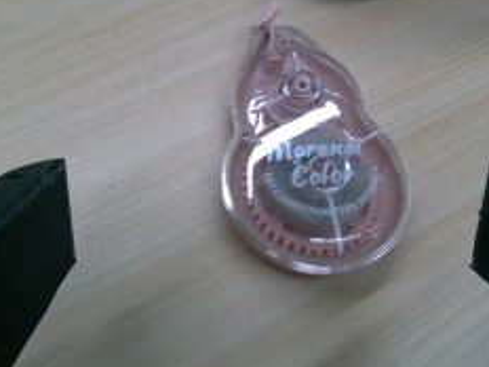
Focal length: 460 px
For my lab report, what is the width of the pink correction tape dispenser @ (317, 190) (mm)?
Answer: The pink correction tape dispenser @ (317, 190): about 49mm.
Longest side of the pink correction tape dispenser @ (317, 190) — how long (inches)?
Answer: around 2.8in
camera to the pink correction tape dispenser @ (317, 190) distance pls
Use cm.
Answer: About 12.2cm.
